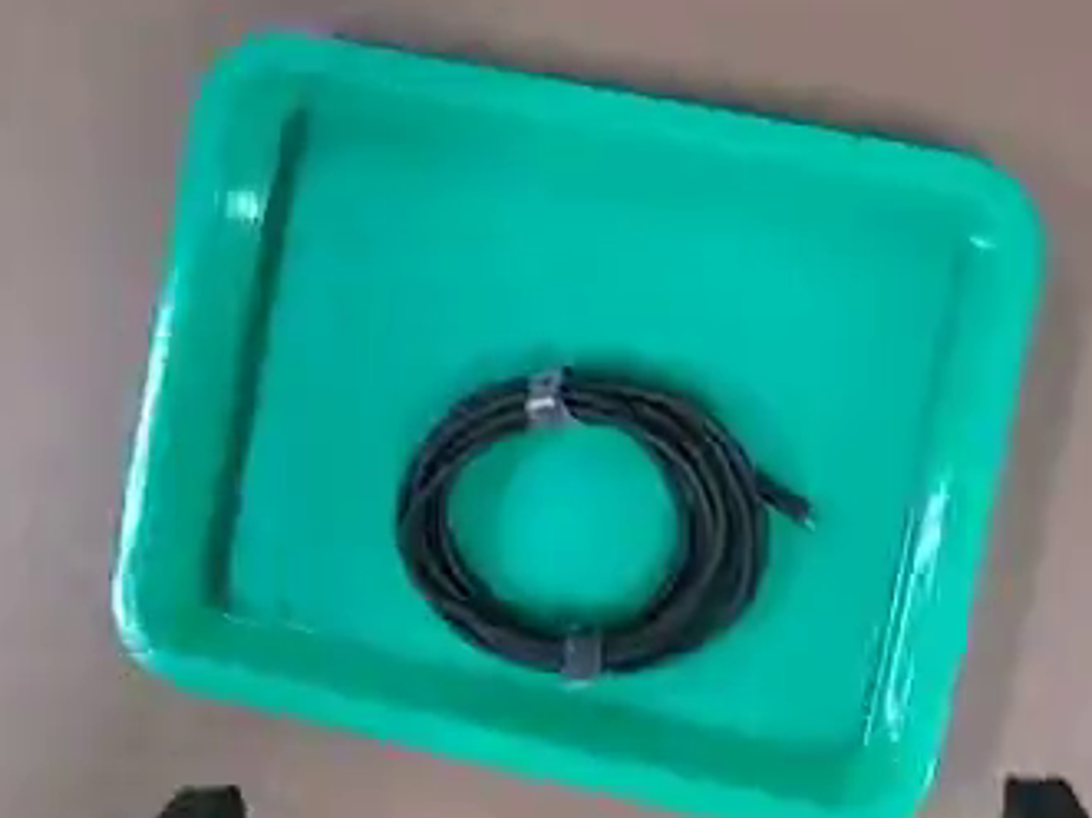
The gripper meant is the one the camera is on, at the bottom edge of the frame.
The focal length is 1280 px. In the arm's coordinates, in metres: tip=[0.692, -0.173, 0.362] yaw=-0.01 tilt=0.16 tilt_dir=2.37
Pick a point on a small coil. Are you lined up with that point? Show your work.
Small coil: at (578, 522)
Where the gripper would land: (792, 471)
Offset right in the image ≈ -0.087 m
Offset up in the image ≈ -0.021 m
Image right, in the arm's axes = (cos(yaw), sin(yaw)) = (cos(-0.01), sin(-0.01)) = (1.000, -0.010)
Image up, in the arm's axes = (-sin(yaw), cos(yaw)) = (0.010, 1.000)
Move = offset right × image right + offset up × image up = -0.087 × (1.000, -0.010) + (-0.021) × (0.010, 1.000) = (-0.087, -0.020) m
Target = tip + move = (0.692, -0.173) + (-0.087, -0.020) = (0.605, -0.193) m
Length of the move = √((-0.087)² + (-0.020)²) = 0.089 m
Lined up (within 0.02 m)? 0.089 ≥ 0.02, so no
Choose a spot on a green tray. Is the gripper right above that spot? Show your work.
Green tray: at (278, 206)
Where the gripper would land: (792, 471)
Offset right in the image ≈ -0.211 m
Offset up in the image ≈ 0.110 m
Image right, in the arm's axes = (cos(yaw), sin(yaw)) = (cos(-0.01), sin(-0.01)) = (1.000, -0.010)
Image up, in the arm's axes = (-sin(yaw), cos(yaw)) = (0.010, 1.000)
Move = offset right × image right + offset up × image up = -0.211 × (1.000, -0.010) + 0.110 × (0.010, 1.000) = (-0.210, 0.112) m
Target = tip + move = (0.692, -0.173) + (-0.210, 0.112) = (0.482, -0.061) m
Length of the move = √((-0.210)² + 0.112²) = 0.238 m
Lined up (within 0.02 m)? 0.238 ≥ 0.02, so no
